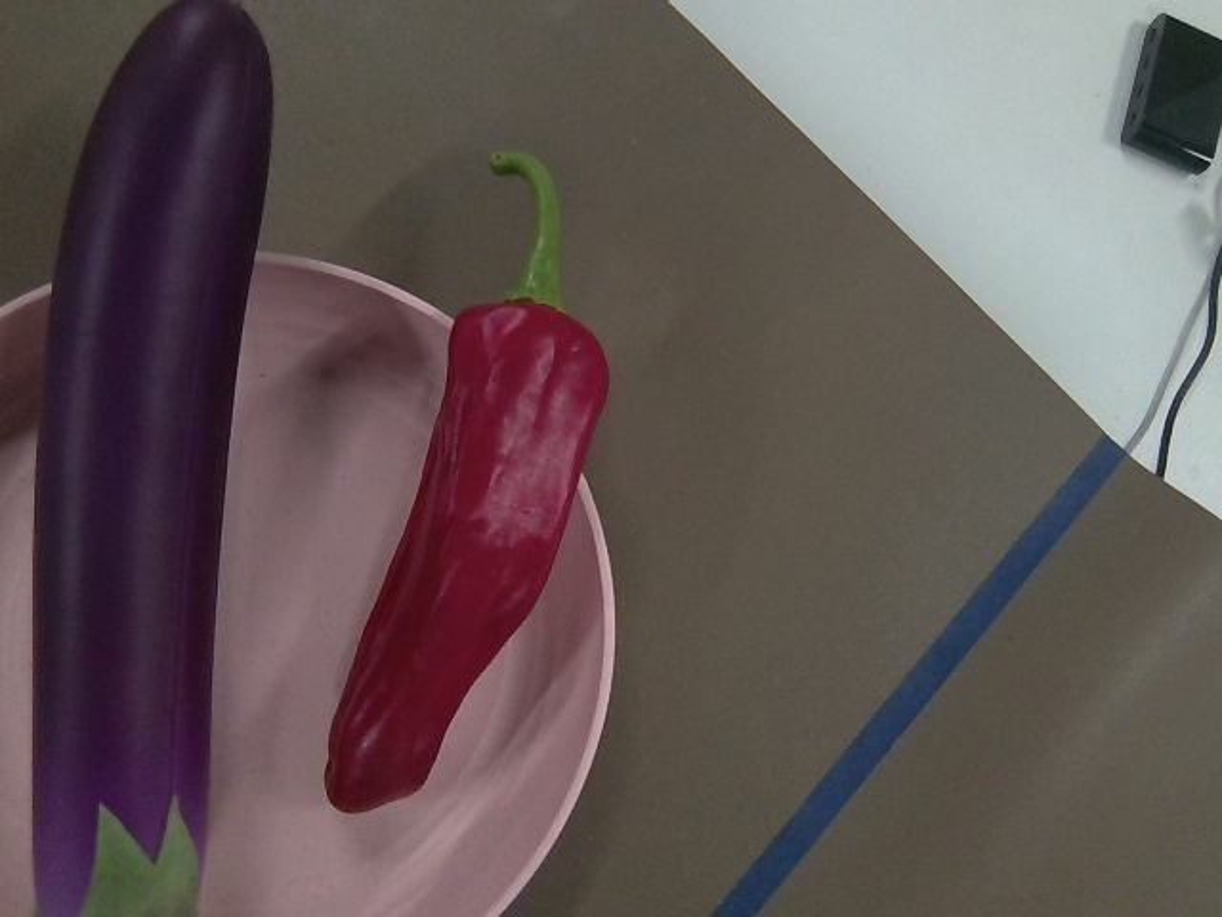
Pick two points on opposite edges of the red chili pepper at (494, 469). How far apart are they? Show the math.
Real size ~ 15.0 cm
Opposite edges: (402, 795), (559, 243)
Apparent size = sqrt((559 - 402)**2 + (795 - 243)**2) = 574 px
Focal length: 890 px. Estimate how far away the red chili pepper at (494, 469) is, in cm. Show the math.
Depth = focal length * real size / apparent size = 890 * 15.0 / 574 = 23.3 cm
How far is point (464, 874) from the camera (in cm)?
23.5
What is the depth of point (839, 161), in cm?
41.5
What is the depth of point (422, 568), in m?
0.213
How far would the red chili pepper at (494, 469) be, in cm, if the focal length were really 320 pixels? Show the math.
Depth = focal length * real size / apparent size = 320 * 15.0 / 574 = 8.4 cm
